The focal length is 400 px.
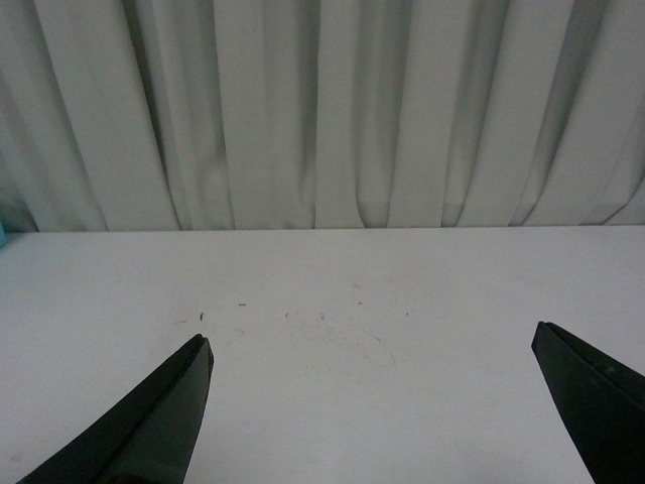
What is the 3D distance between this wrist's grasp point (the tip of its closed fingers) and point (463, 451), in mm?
313

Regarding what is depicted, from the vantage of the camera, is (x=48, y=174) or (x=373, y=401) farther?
(x=48, y=174)

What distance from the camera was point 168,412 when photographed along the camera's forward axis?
0.078 metres

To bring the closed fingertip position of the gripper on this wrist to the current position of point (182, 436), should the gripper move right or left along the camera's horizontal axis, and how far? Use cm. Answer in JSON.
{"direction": "left", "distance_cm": 3.8}

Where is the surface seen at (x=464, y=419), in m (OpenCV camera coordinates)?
(0.133, 0.163, 0.375)

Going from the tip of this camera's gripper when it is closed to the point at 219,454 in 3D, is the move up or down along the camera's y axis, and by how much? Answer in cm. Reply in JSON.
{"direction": "down", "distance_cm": 15.7}

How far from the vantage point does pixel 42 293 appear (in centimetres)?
55.3

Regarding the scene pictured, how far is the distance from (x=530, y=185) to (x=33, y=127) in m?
0.755

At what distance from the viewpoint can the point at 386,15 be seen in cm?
51.4

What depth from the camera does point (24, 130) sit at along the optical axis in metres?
0.582

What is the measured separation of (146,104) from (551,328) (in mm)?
602

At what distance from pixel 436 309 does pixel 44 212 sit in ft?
2.074

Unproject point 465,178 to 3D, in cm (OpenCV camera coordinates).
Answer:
(22.4, -10.7, 63.2)

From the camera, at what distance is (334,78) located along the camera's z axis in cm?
53.2

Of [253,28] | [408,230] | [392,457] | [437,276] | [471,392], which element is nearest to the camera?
[392,457]

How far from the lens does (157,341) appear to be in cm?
46.4

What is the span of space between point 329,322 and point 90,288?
1.128 ft

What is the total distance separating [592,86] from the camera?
21.34 inches

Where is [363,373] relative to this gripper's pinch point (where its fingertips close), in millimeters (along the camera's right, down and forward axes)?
(35, 111, 322)

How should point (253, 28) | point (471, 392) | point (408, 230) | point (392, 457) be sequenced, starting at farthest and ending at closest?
point (408, 230) > point (253, 28) > point (471, 392) > point (392, 457)

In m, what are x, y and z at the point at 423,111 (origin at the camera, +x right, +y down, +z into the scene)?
(0.142, -0.190, 0.563)

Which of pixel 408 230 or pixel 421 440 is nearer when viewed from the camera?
pixel 421 440

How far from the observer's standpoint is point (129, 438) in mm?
66

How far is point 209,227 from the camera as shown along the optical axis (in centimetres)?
68.3

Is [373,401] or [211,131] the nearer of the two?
[373,401]

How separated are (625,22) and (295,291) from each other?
541mm

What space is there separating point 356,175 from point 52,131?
17.69 inches
